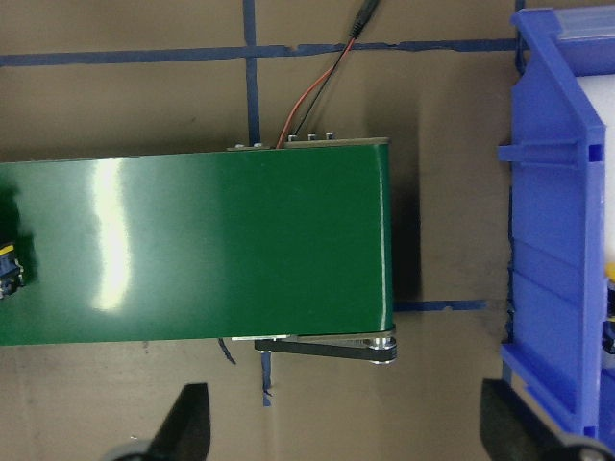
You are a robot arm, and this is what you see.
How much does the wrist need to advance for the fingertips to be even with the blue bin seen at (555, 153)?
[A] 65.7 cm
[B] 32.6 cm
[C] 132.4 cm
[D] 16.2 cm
D
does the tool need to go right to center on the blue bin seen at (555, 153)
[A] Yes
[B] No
A
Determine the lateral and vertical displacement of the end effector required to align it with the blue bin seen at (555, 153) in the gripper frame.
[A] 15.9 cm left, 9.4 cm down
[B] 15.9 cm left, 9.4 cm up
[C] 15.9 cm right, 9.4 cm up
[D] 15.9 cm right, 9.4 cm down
C
